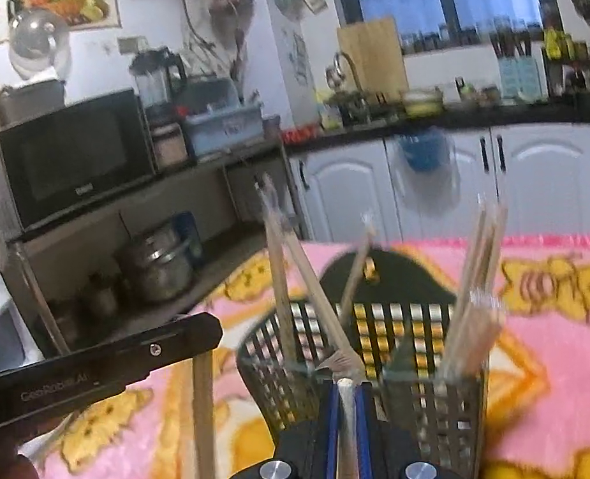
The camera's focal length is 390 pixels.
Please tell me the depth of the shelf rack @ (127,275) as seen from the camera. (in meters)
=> 1.129 m
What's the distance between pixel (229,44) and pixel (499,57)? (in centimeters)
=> 131.1 cm
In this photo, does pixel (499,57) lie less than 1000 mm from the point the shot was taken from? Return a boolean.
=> False
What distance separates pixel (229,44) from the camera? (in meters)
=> 1.823 m
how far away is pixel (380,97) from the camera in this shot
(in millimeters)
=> 1862 mm
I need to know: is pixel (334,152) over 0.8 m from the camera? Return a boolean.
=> True
